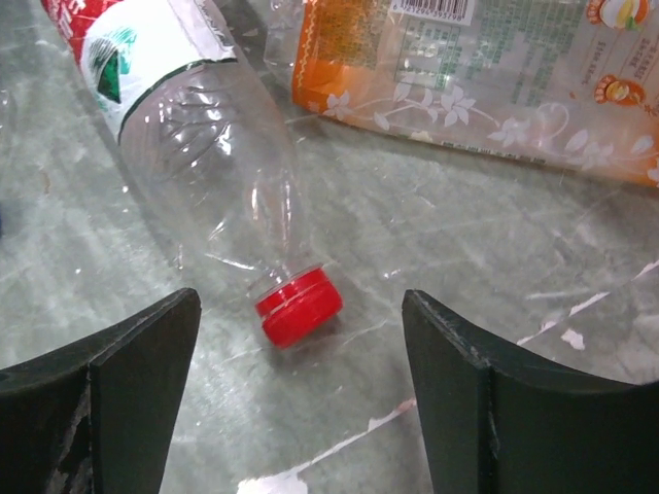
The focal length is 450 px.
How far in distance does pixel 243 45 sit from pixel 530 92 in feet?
0.459

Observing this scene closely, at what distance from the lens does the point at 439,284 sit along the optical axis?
187 millimetres

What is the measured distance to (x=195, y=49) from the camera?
15.9 cm

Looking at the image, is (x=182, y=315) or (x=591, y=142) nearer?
(x=182, y=315)

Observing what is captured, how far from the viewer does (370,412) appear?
17.8 centimetres

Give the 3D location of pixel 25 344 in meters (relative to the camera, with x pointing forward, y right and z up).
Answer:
(0.202, -0.141, -0.045)

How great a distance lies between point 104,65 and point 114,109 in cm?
1.7

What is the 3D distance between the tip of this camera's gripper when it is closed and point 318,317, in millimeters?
16

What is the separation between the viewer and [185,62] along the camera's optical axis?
15.7 centimetres

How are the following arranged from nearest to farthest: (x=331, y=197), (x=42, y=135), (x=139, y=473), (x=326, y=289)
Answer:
(x=139, y=473) → (x=326, y=289) → (x=331, y=197) → (x=42, y=135)

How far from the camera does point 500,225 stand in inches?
7.45

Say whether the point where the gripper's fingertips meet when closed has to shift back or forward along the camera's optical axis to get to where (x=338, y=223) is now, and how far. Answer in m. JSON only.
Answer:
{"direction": "forward", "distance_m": 0.049}

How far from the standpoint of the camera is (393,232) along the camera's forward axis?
0.194 metres

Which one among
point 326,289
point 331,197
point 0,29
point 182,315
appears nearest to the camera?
point 182,315

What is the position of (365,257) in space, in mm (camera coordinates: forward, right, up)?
(193, 15, -5)

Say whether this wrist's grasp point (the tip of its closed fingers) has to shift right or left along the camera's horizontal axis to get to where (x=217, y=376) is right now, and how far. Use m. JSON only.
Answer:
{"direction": "left", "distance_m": 0.038}

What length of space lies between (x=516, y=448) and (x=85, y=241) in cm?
20.6

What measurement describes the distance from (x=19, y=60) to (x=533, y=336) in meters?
0.297

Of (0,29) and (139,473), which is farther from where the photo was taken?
(0,29)

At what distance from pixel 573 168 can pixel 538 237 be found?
31 mm

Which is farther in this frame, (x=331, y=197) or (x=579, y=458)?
(x=331, y=197)

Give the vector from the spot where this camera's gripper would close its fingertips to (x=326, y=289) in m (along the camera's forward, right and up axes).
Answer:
(0.016, 0.009, 0.002)

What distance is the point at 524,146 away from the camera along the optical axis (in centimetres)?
18.2

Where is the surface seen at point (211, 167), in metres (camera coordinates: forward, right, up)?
(0.168, -0.045, 0.030)

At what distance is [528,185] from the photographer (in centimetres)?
19.2

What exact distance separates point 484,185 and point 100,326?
18.2 centimetres

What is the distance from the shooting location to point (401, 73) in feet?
0.601
